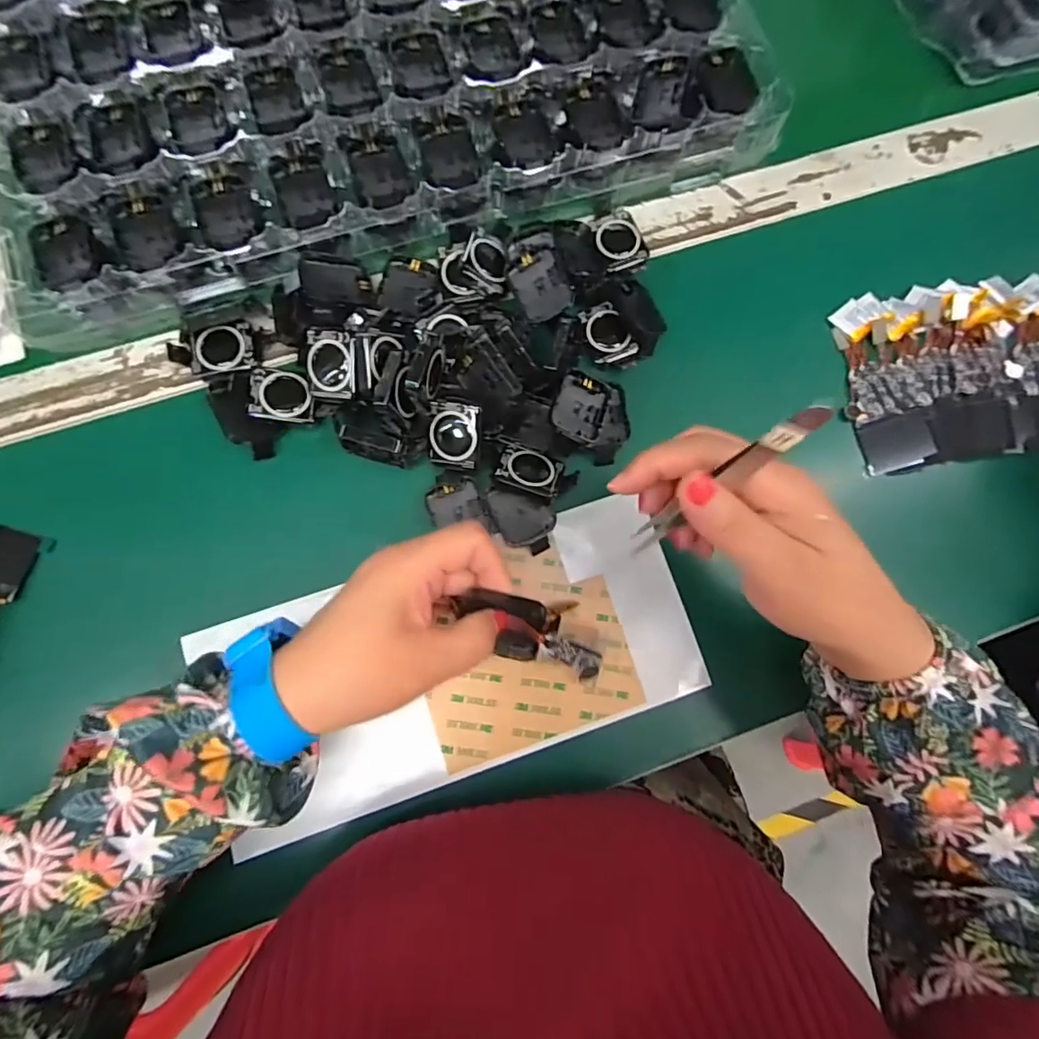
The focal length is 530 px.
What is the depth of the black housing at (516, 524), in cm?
31.3
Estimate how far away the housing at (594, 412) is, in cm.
31.9
